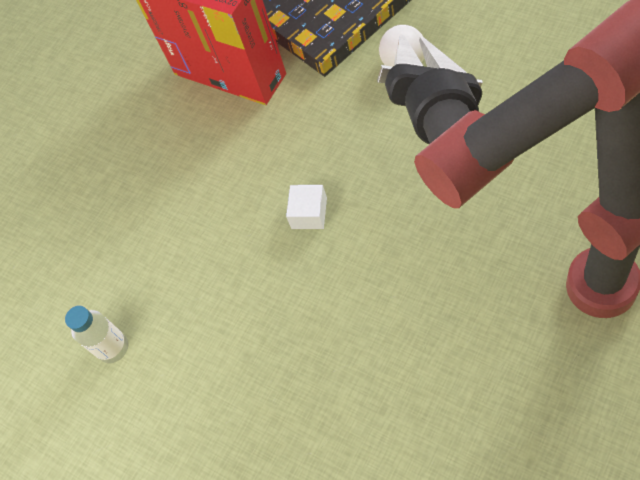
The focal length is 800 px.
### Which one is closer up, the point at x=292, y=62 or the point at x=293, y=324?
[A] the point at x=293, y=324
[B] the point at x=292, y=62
A

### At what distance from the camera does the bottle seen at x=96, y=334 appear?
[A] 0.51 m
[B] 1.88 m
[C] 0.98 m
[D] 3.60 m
C

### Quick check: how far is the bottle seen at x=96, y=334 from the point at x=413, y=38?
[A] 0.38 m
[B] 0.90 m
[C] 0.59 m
C

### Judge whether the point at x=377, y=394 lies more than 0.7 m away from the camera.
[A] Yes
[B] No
A

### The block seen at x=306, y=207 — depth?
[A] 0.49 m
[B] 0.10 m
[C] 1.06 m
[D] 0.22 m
C

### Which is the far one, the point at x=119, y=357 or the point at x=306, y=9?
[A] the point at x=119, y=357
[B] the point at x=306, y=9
B

